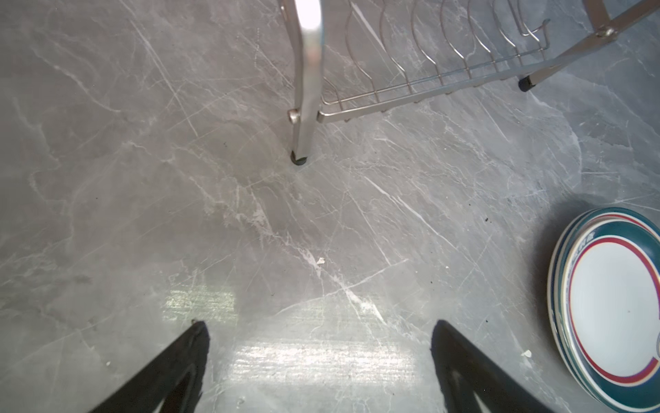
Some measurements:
Question: As seen from the wrist camera, should the dish rack seen at (507,53) be pushed left or right so that it lines up with the gripper?
Answer: left

Question: Is the dish rack seen at (507,53) on the right-hand or left-hand side of the rack leg seen at (308,28) in this picture?
Answer: right

Question: Would a robot that picked up the rack leg seen at (308,28) and carried it to the dish rack seen at (507,53) need to move it farther from the camera or closer to the camera?
Answer: farther

Question: For the gripper to move toward the dish rack seen at (507,53), is the correct image-space direction up or down?
Answer: up

